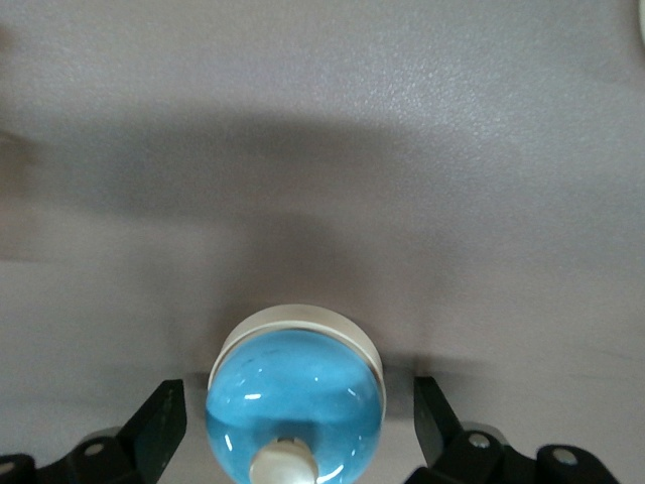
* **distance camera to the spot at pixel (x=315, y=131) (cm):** 12.2
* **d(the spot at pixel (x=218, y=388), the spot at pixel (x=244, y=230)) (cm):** 5.1
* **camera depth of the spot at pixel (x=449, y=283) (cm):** 13.4
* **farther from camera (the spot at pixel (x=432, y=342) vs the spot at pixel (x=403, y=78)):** spot at pixel (x=432, y=342)
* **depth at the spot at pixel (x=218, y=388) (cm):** 12.1
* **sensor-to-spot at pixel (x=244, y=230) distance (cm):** 13.1
